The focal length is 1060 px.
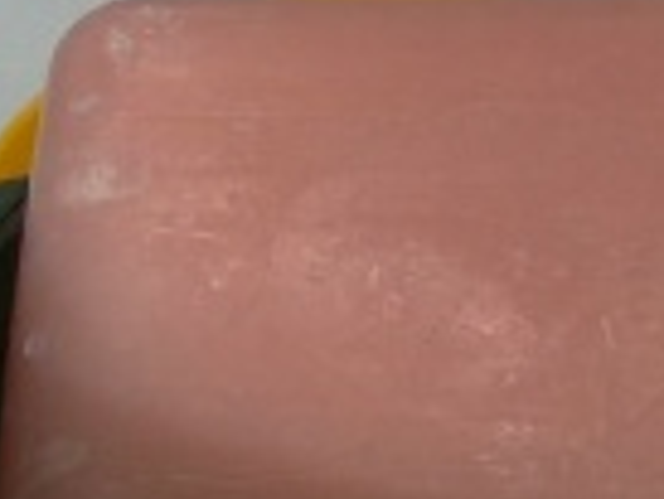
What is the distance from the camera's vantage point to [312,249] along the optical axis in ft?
0.246

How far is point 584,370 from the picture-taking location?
0.070 meters

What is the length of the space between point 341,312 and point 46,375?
2.1 cm

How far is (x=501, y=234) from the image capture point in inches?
2.91

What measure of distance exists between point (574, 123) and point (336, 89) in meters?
0.018

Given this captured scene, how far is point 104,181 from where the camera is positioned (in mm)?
79

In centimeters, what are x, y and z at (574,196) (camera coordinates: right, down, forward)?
(1.7, -0.4, 7.4)

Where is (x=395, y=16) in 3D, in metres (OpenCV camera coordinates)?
(0.005, -0.018, 0.081)

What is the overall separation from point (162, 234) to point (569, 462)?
3.2cm

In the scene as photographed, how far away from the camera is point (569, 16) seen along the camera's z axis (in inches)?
3.10

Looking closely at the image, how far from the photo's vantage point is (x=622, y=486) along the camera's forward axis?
6.8 centimetres

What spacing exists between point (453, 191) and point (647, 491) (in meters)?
0.024

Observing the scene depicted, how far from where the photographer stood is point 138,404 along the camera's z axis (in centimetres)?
7.4

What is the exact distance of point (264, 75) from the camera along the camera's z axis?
0.262 feet

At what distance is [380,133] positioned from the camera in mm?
77

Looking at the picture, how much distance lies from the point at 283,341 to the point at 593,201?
0.078ft

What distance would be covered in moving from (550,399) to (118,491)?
0.096ft

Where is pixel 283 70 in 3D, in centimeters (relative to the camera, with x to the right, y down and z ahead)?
(-0.4, -1.4, 8.0)
